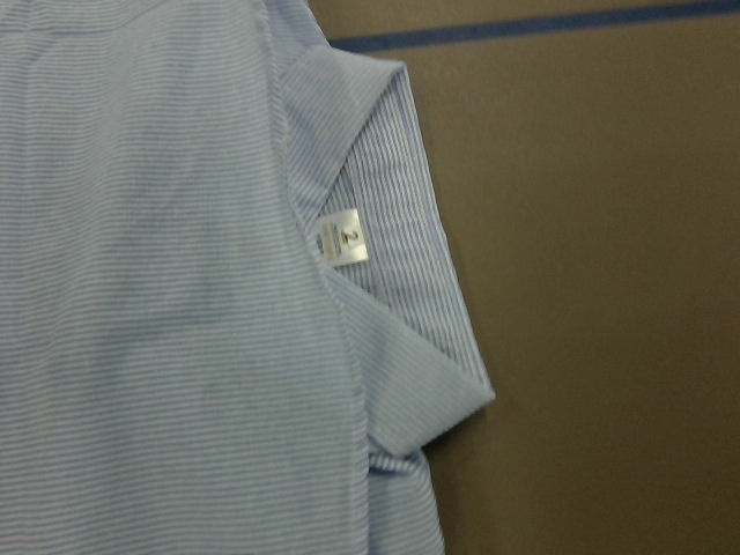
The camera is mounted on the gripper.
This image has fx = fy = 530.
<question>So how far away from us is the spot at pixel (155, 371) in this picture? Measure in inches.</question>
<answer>8 in</answer>
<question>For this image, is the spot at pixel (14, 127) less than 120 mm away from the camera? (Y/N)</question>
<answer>N</answer>
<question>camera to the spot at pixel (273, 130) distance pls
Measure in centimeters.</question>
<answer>25 cm</answer>
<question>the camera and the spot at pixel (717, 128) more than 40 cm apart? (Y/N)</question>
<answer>N</answer>
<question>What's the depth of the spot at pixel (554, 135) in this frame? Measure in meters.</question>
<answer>0.26 m</answer>
